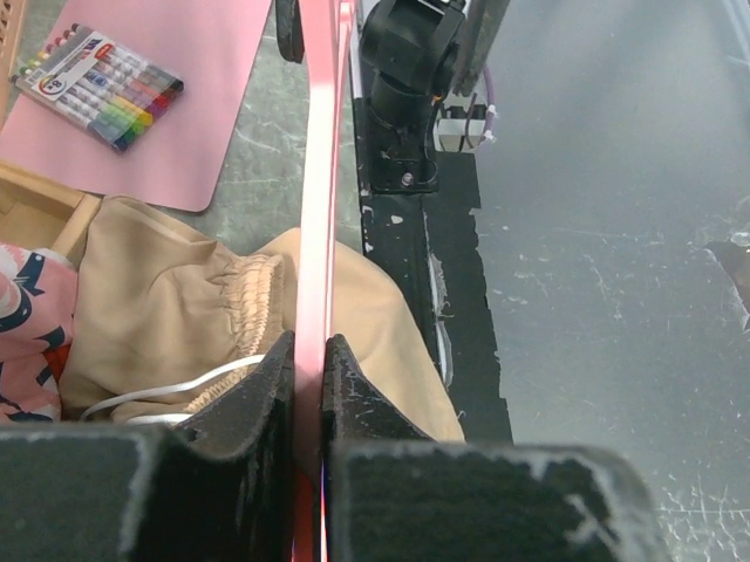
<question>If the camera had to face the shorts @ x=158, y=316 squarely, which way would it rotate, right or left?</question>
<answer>left</answer>
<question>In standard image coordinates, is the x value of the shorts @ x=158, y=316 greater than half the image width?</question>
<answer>no</answer>
